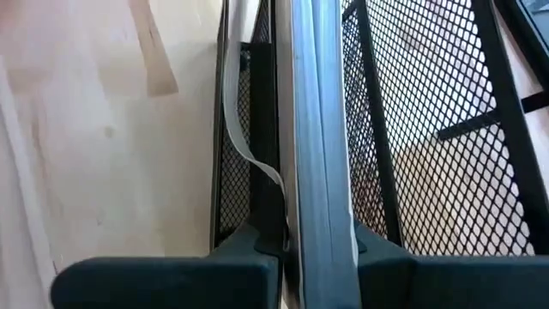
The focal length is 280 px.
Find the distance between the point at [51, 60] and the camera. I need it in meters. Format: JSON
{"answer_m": 0.171}
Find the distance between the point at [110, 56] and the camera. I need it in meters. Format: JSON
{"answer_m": 0.183}
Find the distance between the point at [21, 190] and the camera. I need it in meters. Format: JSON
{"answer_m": 0.149}
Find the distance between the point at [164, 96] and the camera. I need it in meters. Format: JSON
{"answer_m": 0.188}
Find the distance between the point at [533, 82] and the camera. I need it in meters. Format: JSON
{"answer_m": 0.346}
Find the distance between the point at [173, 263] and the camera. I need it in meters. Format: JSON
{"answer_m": 0.035}
